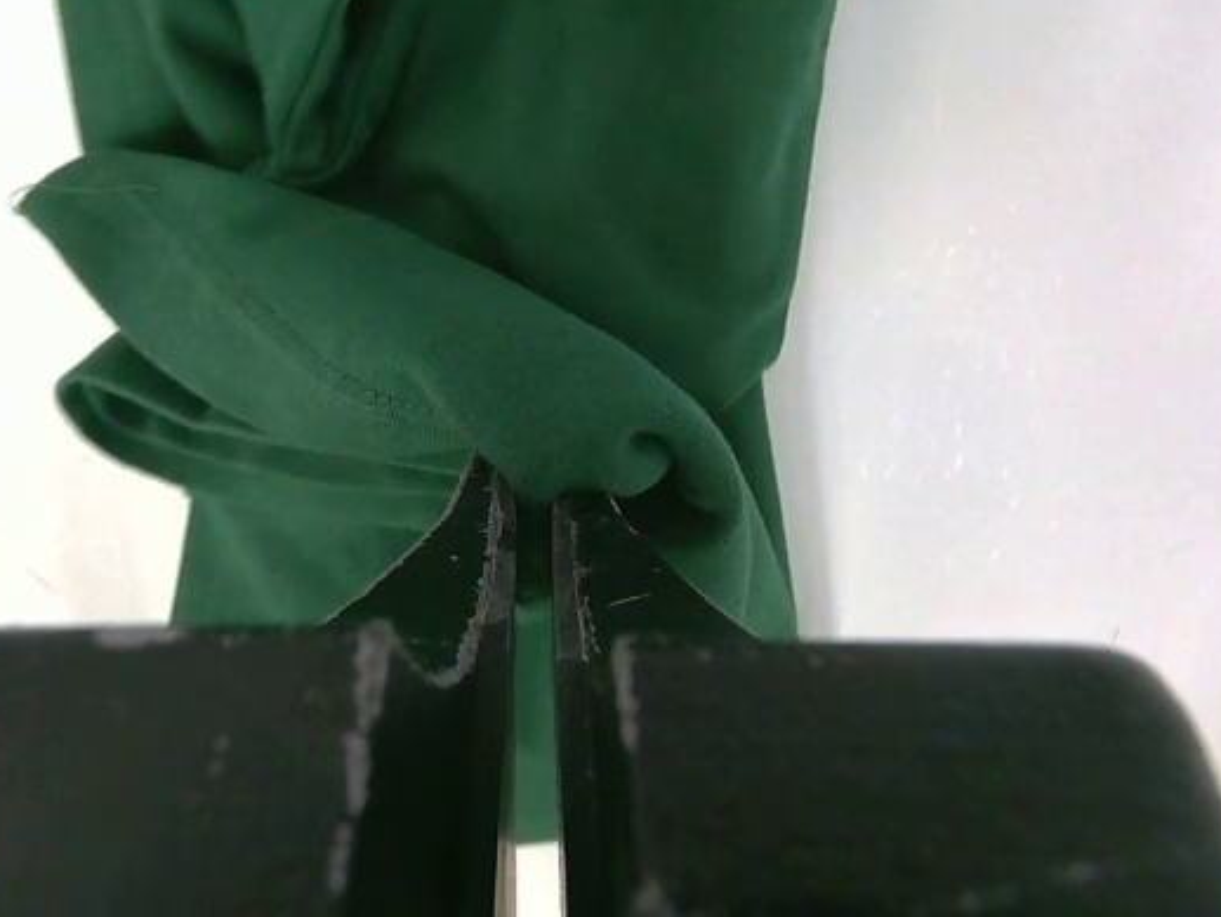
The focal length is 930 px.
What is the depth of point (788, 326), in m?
0.207
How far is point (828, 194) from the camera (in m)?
0.195
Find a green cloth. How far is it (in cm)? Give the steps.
Location: (449, 67)
Edges: (22, 206), (802, 210)
Size in pixels = √((802 − 22)² + (210 − 206)²) = 780 px
Actual size ≈ 15.0 cm
Distance = focal length × actual size / size in pixels = 930 × 15.0 / 780 = 17.9 cm
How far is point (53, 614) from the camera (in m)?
0.293
